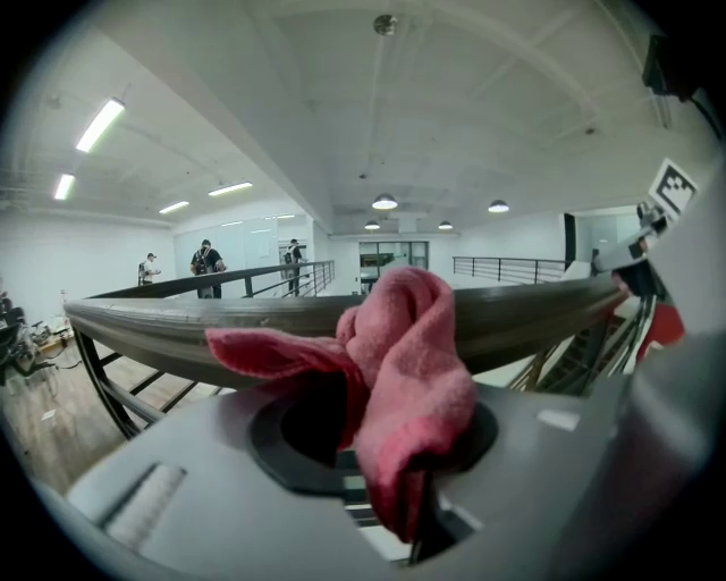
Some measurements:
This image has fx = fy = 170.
The distance from the camera to the point at (368, 210) exceeds that to the point at (387, 203) by 3.7 m.
The distance between the camera and the point at (397, 157) comes out to 3.6 m.
The range from the camera to the point at (309, 260) is 4.4 m.
The point at (486, 204) is at a depth of 5.1 m.
